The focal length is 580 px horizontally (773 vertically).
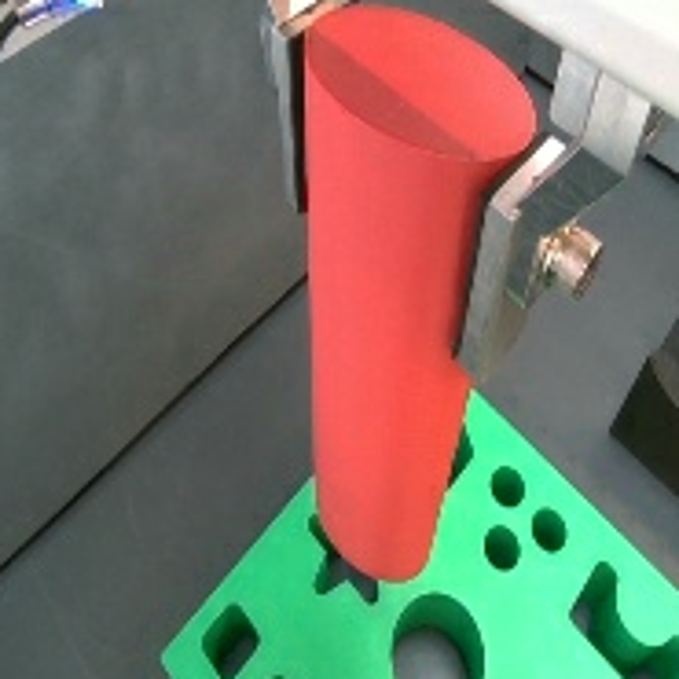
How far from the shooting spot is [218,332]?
18.33 inches

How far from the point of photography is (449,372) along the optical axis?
0.153 meters

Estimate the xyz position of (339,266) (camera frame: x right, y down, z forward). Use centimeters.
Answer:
(0.0, -1.3, 14.1)

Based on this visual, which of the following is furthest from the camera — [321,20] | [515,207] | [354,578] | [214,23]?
[214,23]

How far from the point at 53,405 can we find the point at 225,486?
126 mm

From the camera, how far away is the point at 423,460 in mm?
174

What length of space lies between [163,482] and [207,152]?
190 mm

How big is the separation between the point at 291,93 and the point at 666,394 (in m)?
0.331

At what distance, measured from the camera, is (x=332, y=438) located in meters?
0.179

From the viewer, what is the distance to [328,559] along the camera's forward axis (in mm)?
371

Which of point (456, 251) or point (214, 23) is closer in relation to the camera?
point (456, 251)

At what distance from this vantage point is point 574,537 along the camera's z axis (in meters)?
0.340

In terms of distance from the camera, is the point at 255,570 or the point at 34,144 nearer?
the point at 255,570

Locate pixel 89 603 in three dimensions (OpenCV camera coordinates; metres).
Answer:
(-0.167, 0.133, 0.383)

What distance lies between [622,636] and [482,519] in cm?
9.3

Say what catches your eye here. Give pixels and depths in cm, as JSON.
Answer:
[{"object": "green block", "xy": [284, 603], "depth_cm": 32.9}]

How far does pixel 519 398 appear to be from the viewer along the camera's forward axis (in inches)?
17.44

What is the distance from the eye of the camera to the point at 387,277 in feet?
0.440
